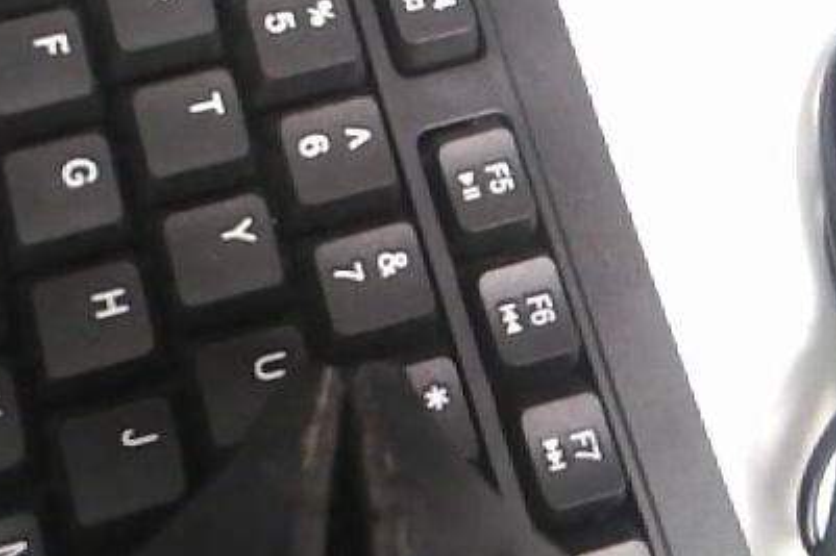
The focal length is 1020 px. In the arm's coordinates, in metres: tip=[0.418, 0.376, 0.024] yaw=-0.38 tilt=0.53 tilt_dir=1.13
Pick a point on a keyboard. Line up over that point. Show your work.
Keyboard: pixel (117, 84)
Where the gripper would land: (336, 482)
Offset right in the image: about -0.032 m
Offset up in the image: about 0.054 m
Image right, in the arm's axes = (cos(yaw), sin(yaw)) = (cos(-0.38), sin(-0.38)) = (0.929, -0.371)
Image up, in the arm's axes = (-sin(yaw), cos(yaw)) = (0.371, 0.929)
Move = offset right * image right + offset up * image up = -0.032 * (0.929, -0.371) + 0.054 * (0.371, 0.929) = (-0.010, 0.062) m
Target = tip + move = (0.418, 0.376) + (-0.010, 0.062) = (0.408, 0.438) m
Length of the move = sqrt((-0.010)^2 + 0.062^2) = 0.063 m
Lined up to begin with (within 0.02 m)? 0.063 >= 0.02, so no
